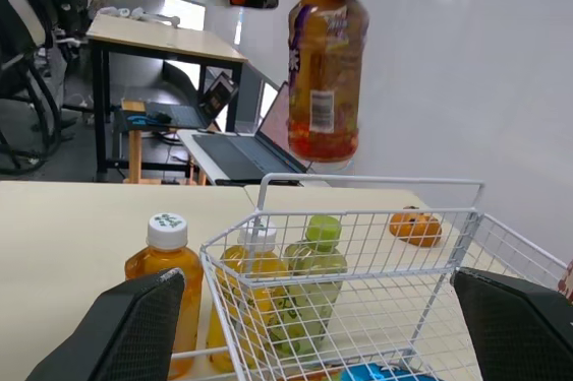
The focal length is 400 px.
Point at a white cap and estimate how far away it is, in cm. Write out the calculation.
Pixel: (168, 227)
Edges: (148, 231), (186, 231)
Size in pixels = 186 - 148 = 38 px
True size ≈ 3.0 cm
Depth = focal length * true size / size in pixels = 400 * 3.0 / 38 = 31.6 cm
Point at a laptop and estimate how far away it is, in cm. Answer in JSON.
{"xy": [246, 157], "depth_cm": 110.7}
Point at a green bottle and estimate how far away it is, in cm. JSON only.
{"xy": [314, 256], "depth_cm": 37.6}
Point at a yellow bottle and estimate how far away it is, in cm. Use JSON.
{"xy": [255, 242], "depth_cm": 31.0}
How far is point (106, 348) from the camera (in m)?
0.06
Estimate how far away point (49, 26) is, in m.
0.29
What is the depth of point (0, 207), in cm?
56.4
